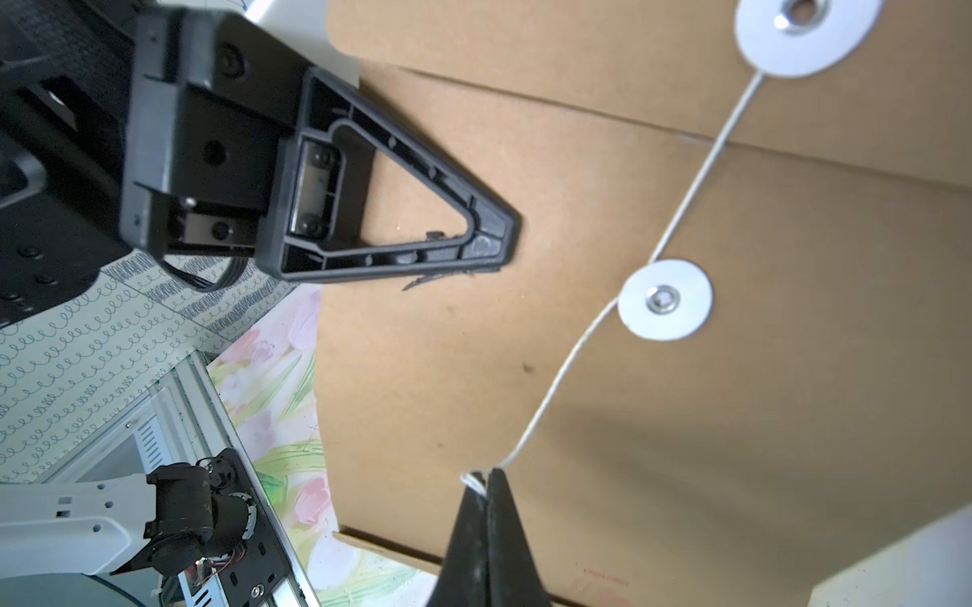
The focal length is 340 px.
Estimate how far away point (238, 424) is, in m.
0.53
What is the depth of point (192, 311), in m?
0.57
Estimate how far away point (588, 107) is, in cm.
8.4
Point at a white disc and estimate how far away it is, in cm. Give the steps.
Position in the image: (666, 294)
Opposite edges: (665, 259), (665, 340)
Size in the image = 340 - 259 = 81 px
True size ≈ 2.3 cm
Depth = focal length × true size / size in the image = 340 × 2.3 / 81 = 9.7 cm
